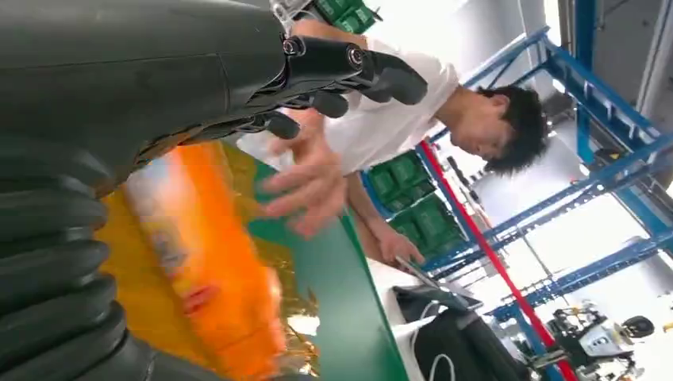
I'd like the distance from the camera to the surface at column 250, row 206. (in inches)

About 17.7 in from the camera.

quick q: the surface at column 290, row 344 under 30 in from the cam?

yes

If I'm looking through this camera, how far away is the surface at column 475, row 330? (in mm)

Looks like 614 mm.

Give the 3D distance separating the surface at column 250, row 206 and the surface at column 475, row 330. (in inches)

18.2 in or so.

